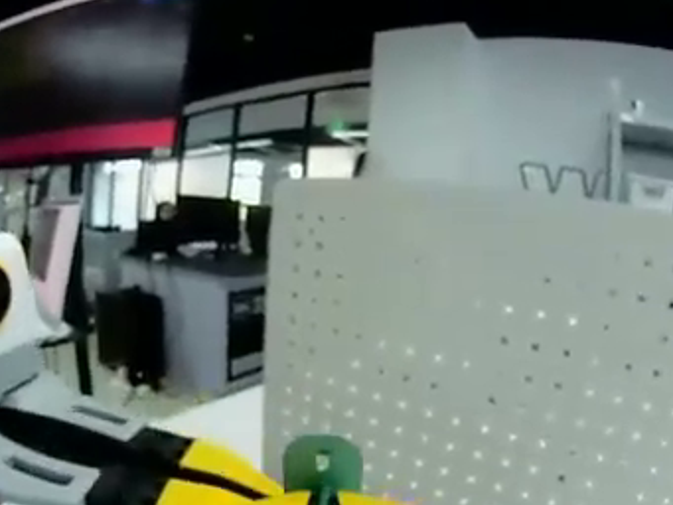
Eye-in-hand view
<question>What distance separates the white perforated mounting plate @ (571, 403) from the camera (metres)?</question>
<answer>0.27 metres</answer>
<question>camera to pixel (460, 113) distance pls
Measure in metres.</question>
<answer>2.69 metres</answer>
<question>Which is nearer in depth, pixel (139, 172) or pixel (368, 200)?</question>
<answer>pixel (368, 200)</answer>
<question>Distance between pixel (139, 172) and the white perforated mounting plate @ (571, 403) please
Measure in metres.</question>
<answer>5.52 metres</answer>
<question>What's the depth of pixel (174, 233) in this frame (metres)?</question>
<answer>2.79 metres</answer>
<question>What's the straight distance from pixel (537, 139) over to pixel (133, 348) (metres)?</question>
<answer>2.95 metres</answer>
<question>Quick one: depth of pixel (537, 139) (metres)?</question>
<answer>2.49 metres</answer>
